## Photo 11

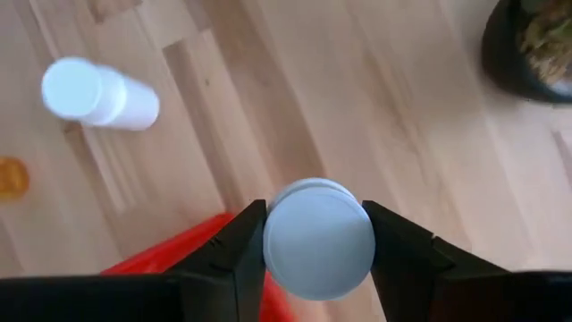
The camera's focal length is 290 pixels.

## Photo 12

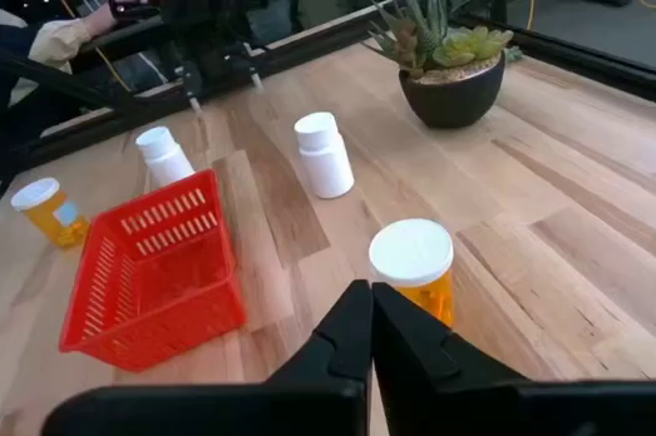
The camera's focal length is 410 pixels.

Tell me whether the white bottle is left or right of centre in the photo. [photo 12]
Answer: left
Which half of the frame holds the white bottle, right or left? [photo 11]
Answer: left
